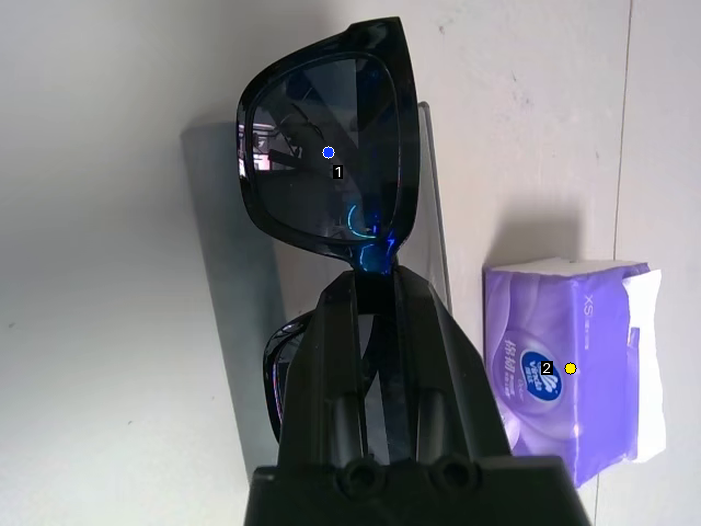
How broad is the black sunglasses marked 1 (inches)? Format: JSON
{"estimate_in": 2.1}

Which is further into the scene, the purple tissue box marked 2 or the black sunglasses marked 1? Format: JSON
{"estimate": "purple tissue box"}

